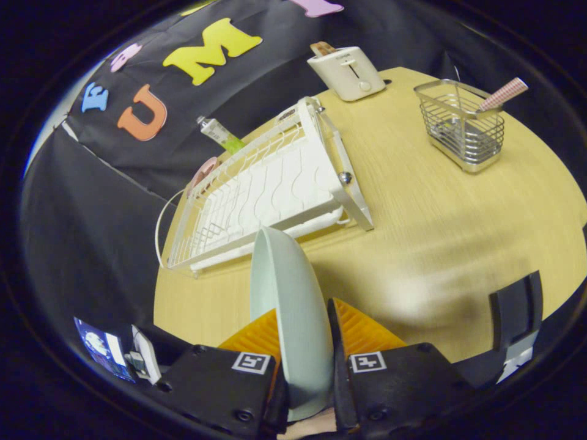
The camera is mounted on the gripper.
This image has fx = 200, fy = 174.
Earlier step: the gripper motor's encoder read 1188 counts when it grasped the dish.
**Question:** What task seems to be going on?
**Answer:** Placing a dish in the rack

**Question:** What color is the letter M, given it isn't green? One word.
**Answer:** Yellow

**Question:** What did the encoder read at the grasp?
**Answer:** The encoder read 1188 counts at the grasp.

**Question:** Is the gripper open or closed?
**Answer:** Closed on an object

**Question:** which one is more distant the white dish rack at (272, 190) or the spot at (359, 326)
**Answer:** white dish rack at (272, 190)

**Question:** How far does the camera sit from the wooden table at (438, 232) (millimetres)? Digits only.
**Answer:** 151

